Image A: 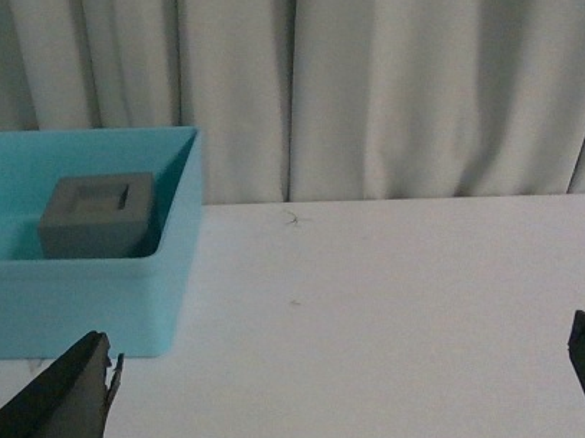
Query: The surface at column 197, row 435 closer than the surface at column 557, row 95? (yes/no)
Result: Yes.
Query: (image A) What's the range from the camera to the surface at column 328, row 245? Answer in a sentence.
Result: Measured from the camera, the surface at column 328, row 245 is 59.6 centimeters away.
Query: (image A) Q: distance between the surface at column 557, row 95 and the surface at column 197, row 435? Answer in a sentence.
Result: The actual distance between the surface at column 557, row 95 and the surface at column 197, row 435 is close to 48.4 centimeters.
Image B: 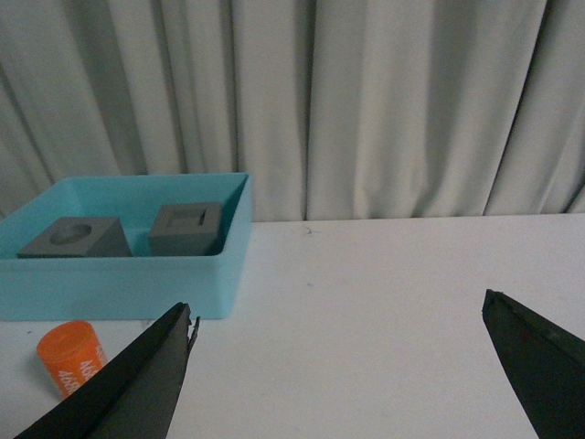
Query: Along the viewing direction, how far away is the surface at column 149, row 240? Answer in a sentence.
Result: Seen from the camera, the surface at column 149, row 240 lies at a depth of 48.2 centimeters.
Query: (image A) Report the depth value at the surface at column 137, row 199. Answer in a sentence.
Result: The distance between the lens and the surface at column 137, row 199 is 50.9 centimeters.
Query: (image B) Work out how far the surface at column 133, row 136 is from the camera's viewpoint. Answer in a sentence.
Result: The distance from the camera to the surface at column 133, row 136 is 59.9 centimeters.
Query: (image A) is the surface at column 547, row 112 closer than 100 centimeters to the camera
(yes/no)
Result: Yes.
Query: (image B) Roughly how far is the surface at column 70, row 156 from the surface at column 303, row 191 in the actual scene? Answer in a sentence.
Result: Between the surface at column 70, row 156 and the surface at column 303, row 191, the distance is 39.1 centimeters.
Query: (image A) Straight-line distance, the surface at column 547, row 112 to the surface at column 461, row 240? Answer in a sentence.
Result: The distance separating the surface at column 547, row 112 and the surface at column 461, row 240 is roughly 16.5 centimeters.
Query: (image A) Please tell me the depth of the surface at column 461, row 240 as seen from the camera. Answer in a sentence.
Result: The camera is separated from the surface at column 461, row 240 by 60.3 centimeters.
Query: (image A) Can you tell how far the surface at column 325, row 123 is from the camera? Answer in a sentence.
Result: The surface at column 325, row 123 lies at roughly 60.5 centimeters from the camera.
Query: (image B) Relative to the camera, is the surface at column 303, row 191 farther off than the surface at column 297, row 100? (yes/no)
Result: Yes.
